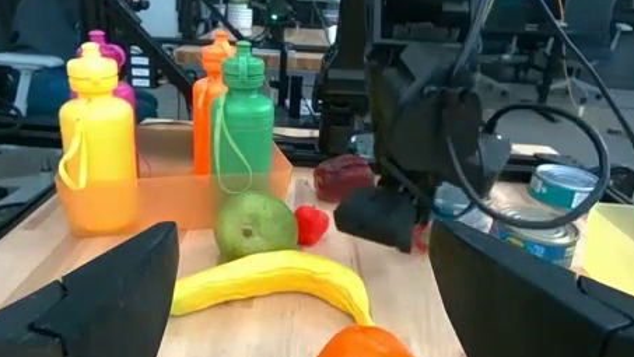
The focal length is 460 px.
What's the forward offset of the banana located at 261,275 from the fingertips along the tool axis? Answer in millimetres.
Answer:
240
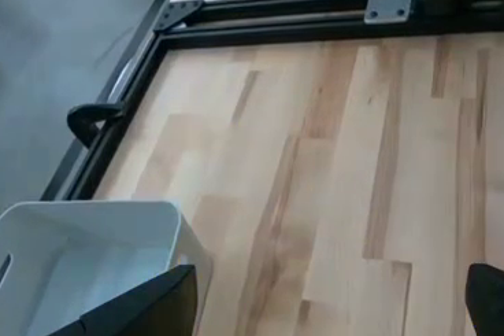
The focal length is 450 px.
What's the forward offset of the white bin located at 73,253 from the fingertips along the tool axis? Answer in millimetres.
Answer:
320
